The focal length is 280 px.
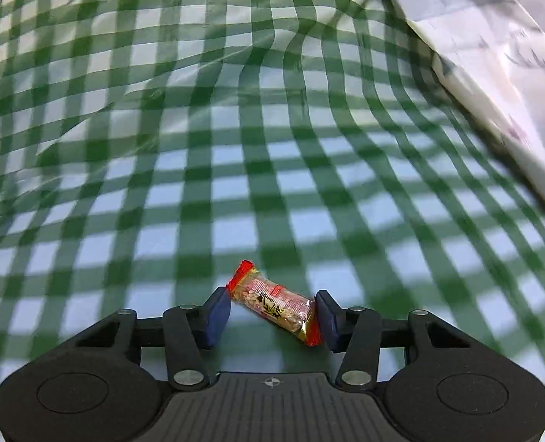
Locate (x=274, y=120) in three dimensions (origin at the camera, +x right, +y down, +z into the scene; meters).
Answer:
(0.003, -0.119, 0.322)

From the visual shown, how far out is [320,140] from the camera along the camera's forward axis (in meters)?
0.31

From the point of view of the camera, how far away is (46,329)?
0.14 meters

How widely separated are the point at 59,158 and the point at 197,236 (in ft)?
0.65

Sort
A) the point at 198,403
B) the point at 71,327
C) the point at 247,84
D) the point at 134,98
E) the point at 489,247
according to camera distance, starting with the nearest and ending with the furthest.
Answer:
the point at 198,403 < the point at 71,327 < the point at 489,247 < the point at 134,98 < the point at 247,84

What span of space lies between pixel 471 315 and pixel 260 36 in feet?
1.20

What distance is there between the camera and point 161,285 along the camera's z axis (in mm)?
171

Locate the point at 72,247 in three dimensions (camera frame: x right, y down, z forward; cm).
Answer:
(-16.6, 2.1, 19.3)

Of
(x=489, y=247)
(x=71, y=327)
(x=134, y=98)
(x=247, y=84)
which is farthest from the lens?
(x=247, y=84)

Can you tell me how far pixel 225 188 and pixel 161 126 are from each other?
12.0 cm

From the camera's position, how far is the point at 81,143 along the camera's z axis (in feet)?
0.81

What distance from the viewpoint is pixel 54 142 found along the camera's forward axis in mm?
235

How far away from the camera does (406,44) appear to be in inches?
14.90

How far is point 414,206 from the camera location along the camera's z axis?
0.745 feet

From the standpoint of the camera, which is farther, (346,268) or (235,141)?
(235,141)

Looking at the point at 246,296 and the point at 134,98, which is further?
the point at 134,98

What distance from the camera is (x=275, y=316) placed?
0.467 ft

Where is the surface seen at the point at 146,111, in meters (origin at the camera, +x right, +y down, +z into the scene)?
(-0.136, -0.119, 0.270)

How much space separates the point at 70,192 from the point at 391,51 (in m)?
0.49

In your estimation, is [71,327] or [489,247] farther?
[489,247]

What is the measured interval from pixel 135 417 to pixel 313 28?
424 millimetres

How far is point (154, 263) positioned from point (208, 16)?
31.0 centimetres

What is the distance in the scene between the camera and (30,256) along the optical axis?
18.3 cm
